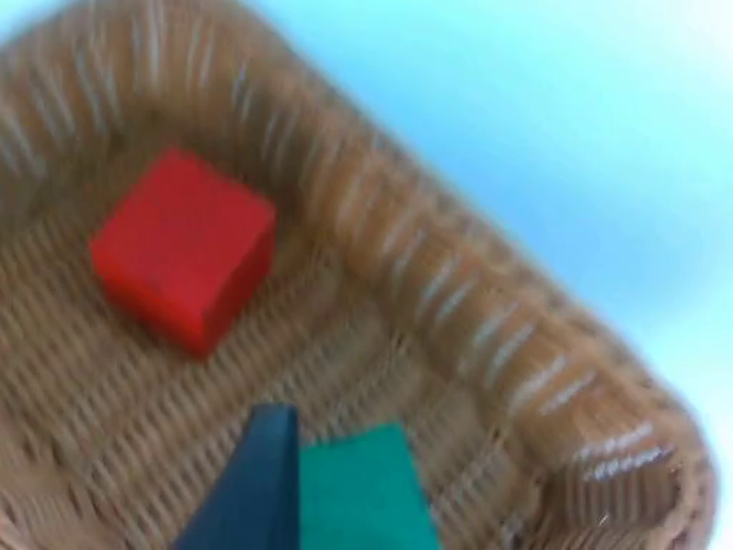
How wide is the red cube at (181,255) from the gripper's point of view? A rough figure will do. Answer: About 62 millimeters.
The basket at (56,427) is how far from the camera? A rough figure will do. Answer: Close to 333 millimeters.
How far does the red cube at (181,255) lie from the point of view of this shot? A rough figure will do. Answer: It's 310 millimeters away.
